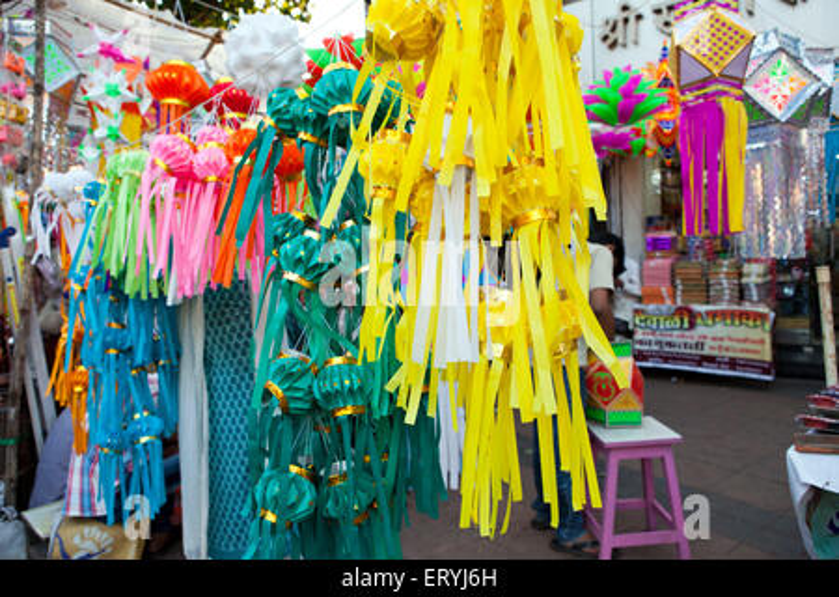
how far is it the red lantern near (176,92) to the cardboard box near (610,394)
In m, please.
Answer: 1.56 metres
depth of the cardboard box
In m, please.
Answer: 1.87 metres
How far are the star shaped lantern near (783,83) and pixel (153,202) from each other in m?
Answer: 2.21 metres
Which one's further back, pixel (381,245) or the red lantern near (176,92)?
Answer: The red lantern near (176,92)
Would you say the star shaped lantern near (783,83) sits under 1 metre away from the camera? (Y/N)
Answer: N
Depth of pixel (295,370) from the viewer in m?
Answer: 1.12 metres
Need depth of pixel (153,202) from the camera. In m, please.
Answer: 1.57 metres
